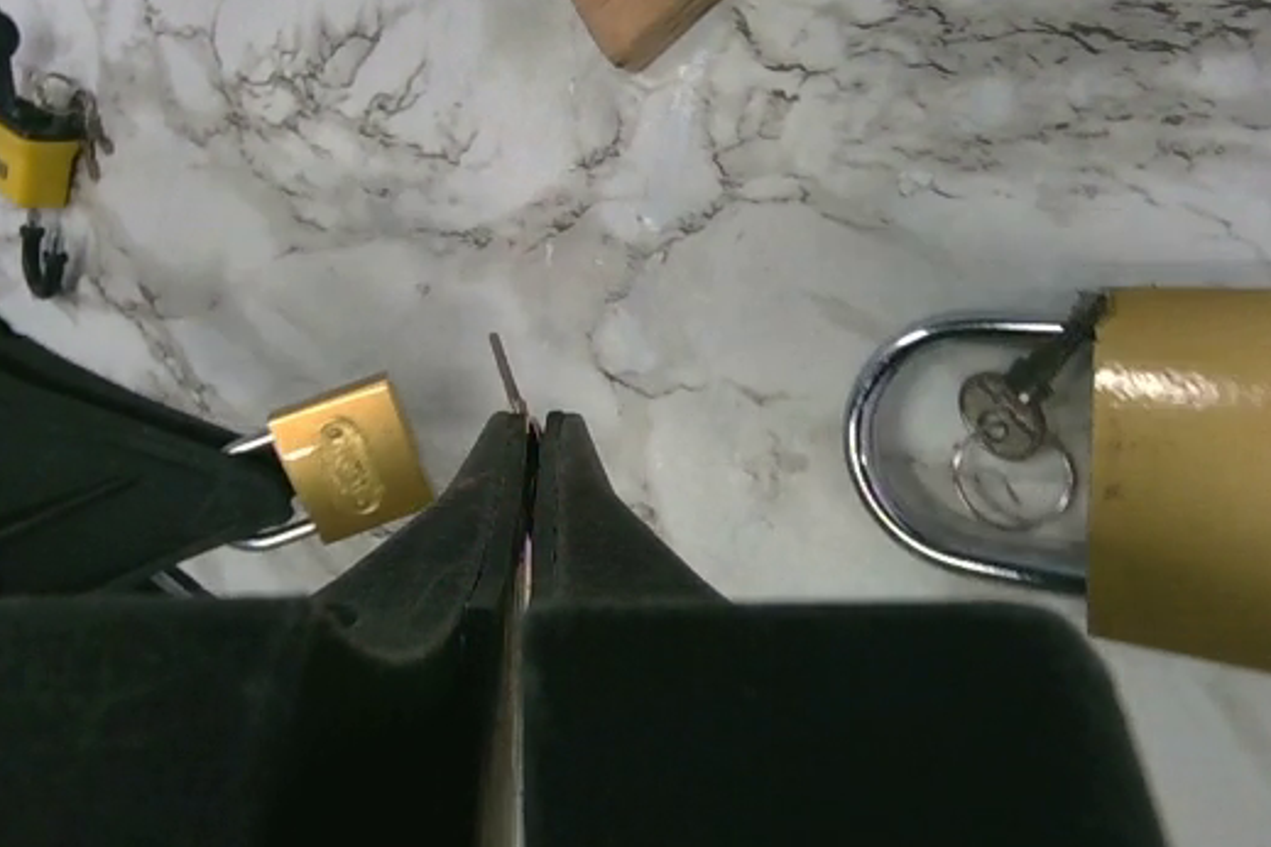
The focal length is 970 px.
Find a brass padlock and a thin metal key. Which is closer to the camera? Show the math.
Brass padlock: at (1220, 552), depth ~ 16.2 cm
Thin metal key: at (997, 402), depth ~ 19.7 cm
Compare the depths: 16.2 < 19.7
Closer: brass padlock
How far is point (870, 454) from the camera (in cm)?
21.2
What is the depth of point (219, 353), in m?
0.37
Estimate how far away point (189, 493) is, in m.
0.23
